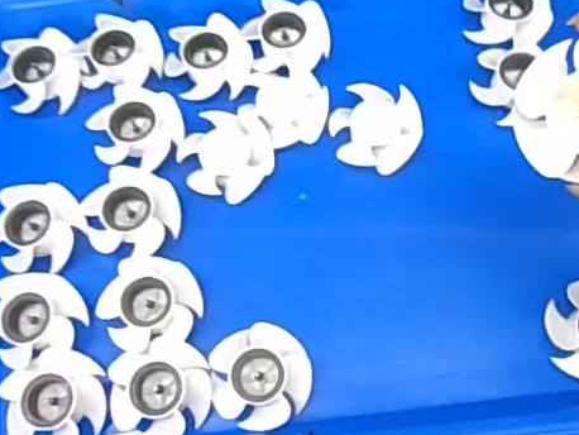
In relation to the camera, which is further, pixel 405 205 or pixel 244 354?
pixel 405 205

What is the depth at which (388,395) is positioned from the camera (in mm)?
316

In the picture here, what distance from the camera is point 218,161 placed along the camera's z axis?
1.127 feet

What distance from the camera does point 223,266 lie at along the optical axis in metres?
0.338

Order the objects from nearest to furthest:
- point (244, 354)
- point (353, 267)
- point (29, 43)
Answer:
point (244, 354)
point (353, 267)
point (29, 43)

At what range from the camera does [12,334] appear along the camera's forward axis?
1.061 feet

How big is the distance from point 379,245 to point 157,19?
167mm

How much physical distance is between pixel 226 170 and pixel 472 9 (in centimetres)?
15.4

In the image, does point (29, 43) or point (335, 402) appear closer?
point (335, 402)

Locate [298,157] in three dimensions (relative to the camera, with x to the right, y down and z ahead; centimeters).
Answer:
(0.5, -3.0, 35.3)

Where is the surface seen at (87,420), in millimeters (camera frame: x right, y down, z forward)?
(-89, 90, 315)

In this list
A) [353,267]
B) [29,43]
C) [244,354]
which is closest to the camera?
[244,354]

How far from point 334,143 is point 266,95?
0.041 meters

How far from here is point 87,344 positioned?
1.058 feet

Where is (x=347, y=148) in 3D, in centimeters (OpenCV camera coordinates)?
(2.9, -3.4, 35.1)

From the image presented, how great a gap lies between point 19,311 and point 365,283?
0.161m

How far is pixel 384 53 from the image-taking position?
374 mm

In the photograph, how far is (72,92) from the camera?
371 millimetres

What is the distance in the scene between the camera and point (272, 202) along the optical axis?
0.349m

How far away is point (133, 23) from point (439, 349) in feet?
0.739

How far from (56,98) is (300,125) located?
127 millimetres

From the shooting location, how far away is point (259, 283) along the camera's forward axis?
33.8cm
